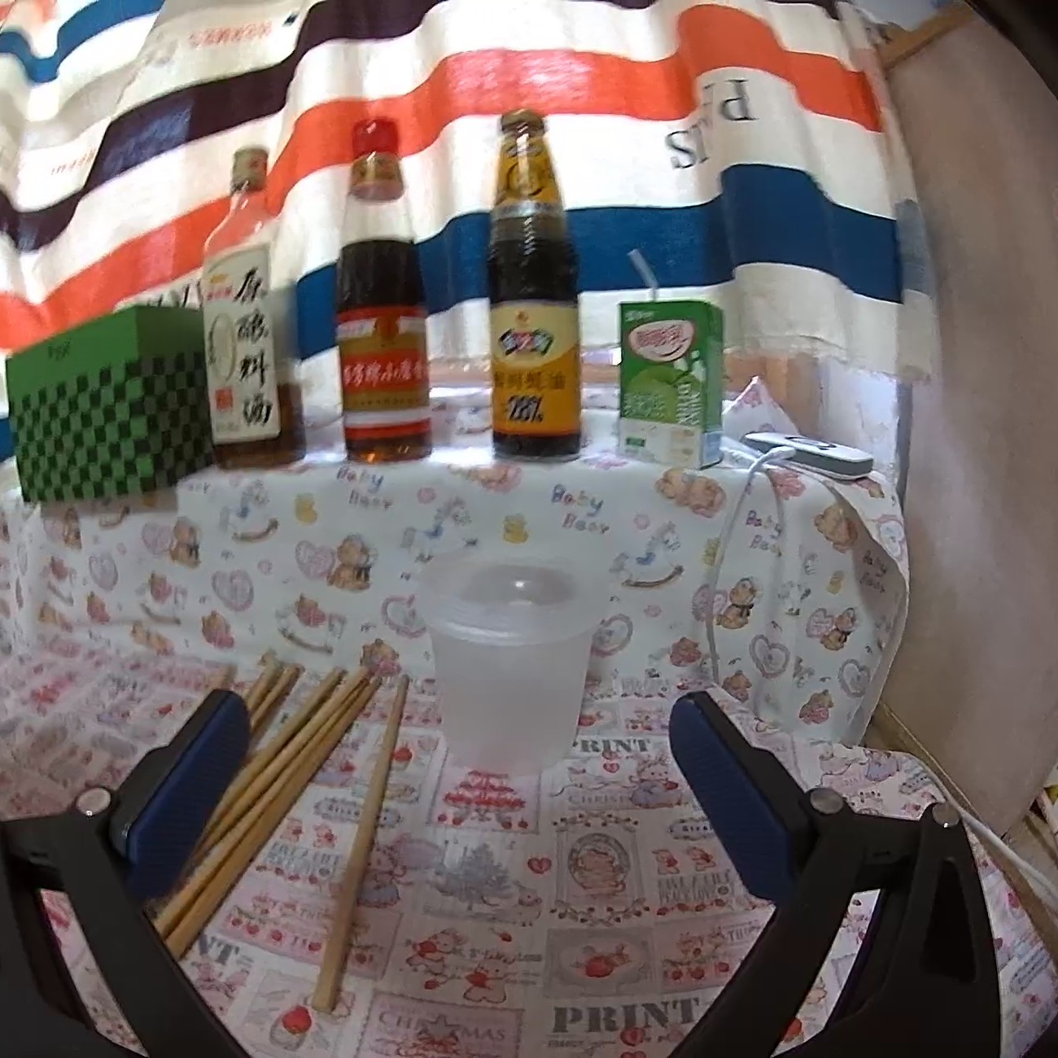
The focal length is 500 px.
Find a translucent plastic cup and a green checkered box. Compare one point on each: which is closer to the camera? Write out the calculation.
Translucent plastic cup: at (511, 622), depth: about 20.9 cm
Green checkered box: at (108, 409), depth: about 27.1 cm
Compare the depths: 20.9 < 27.1
Answer: translucent plastic cup
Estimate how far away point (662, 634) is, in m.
0.313
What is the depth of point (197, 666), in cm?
34.9
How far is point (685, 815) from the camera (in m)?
0.203
